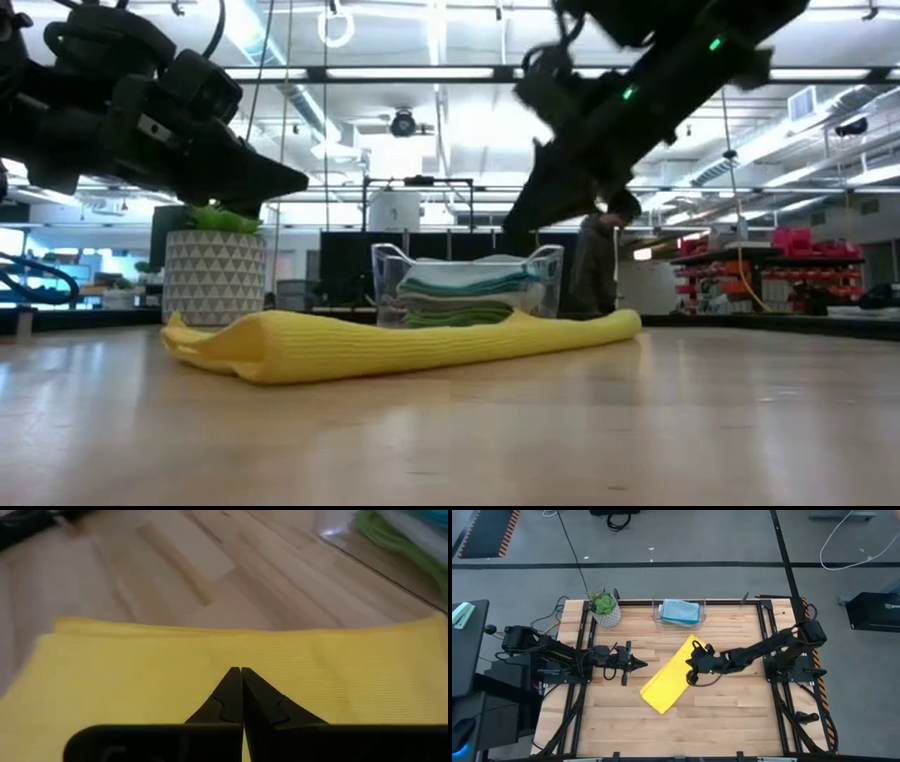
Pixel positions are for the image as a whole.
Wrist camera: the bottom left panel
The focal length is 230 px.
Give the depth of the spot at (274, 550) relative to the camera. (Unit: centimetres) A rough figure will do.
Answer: 28 centimetres from the camera.
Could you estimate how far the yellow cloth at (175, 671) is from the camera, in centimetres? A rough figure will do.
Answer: Approximately 22 centimetres.
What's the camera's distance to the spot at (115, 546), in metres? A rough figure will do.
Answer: It's 0.33 metres away.
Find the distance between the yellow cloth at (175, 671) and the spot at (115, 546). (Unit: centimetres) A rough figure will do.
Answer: Looks like 23 centimetres.
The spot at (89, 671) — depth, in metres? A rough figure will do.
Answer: Approximately 0.23 metres.
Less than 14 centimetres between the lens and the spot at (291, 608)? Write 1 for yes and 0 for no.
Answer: 0
